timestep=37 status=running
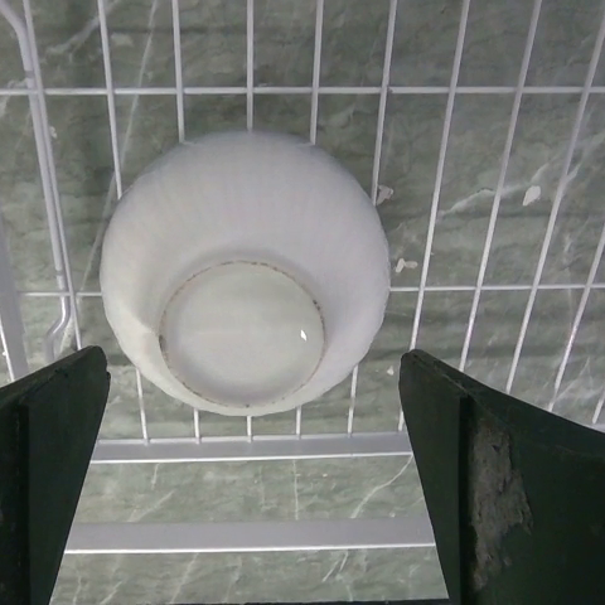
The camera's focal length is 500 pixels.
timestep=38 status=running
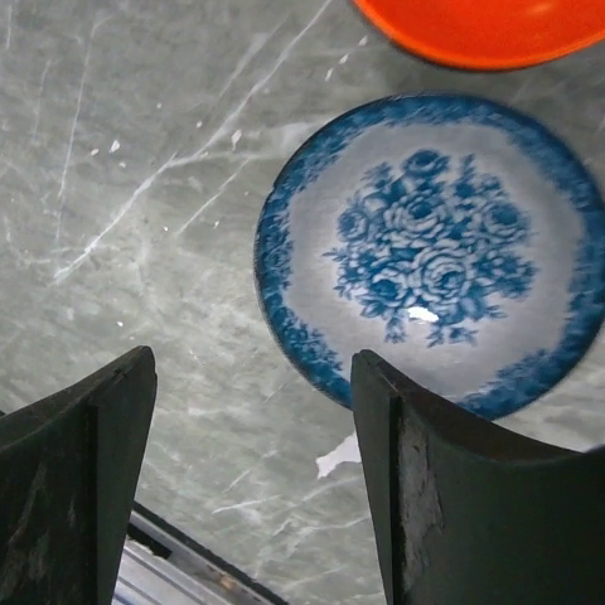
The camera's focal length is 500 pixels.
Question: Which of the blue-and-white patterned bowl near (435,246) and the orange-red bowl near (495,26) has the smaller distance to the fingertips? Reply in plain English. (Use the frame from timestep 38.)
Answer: Of the orange-red bowl near (495,26) and the blue-and-white patterned bowl near (435,246), the fingertips are closer to the blue-and-white patterned bowl.

